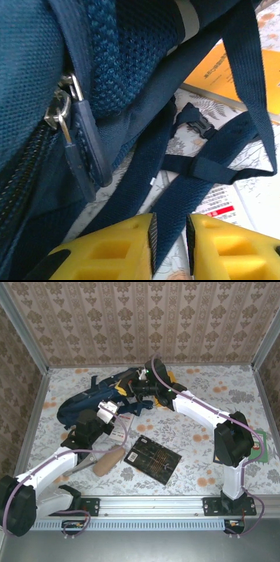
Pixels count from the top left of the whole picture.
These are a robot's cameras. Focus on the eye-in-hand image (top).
Gripper needs to go left or right to reach the orange-yellow book at (276,92)?
Right.
Is the dark blue backpack strap at (184,198) within a radius of 270 mm around the gripper fingertips? (yes/no)
Yes.
What depth does the camera see the orange-yellow book at (276,92) at? Report lengths in millimetres. No need to be exact.
336 mm.
